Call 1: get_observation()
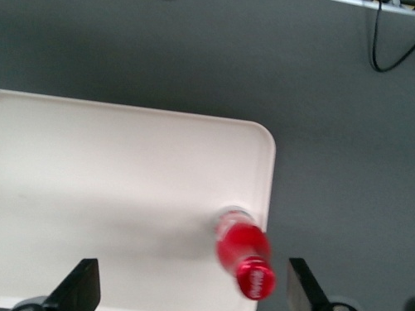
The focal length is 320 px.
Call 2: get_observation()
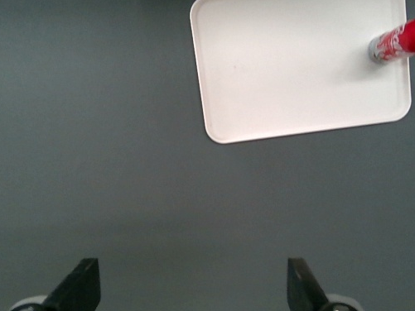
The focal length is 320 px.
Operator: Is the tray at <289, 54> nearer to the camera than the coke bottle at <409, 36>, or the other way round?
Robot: The coke bottle.
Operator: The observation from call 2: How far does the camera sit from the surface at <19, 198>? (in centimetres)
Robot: About 62.7 cm.
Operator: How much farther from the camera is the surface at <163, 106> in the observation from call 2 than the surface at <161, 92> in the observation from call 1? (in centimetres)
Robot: 20.6 cm.
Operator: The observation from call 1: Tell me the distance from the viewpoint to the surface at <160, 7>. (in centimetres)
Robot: About 38.9 cm.
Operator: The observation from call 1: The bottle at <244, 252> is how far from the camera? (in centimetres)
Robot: About 24.4 cm.
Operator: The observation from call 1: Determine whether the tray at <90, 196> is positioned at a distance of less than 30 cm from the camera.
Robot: No.
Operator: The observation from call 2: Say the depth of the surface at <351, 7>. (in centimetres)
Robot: About 55.6 cm.
